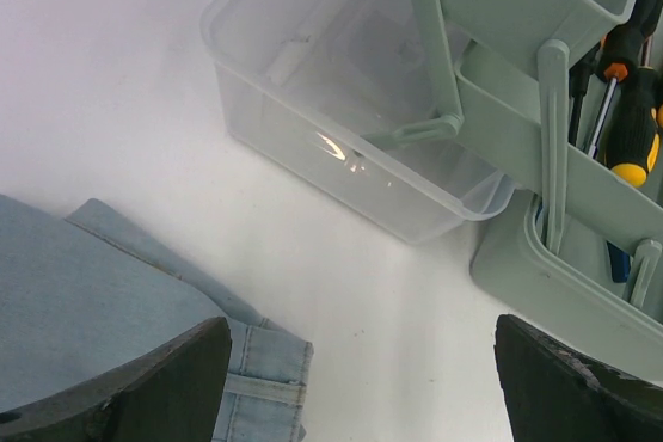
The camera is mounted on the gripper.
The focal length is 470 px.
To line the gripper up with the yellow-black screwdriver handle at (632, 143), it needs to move 16.1 cm to the right.
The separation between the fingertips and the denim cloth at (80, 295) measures 21.4 cm.
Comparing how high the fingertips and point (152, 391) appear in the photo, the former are higher.
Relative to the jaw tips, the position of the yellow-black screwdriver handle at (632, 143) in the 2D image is higher.
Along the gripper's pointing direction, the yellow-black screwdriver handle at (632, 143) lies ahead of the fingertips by 15.0 cm.
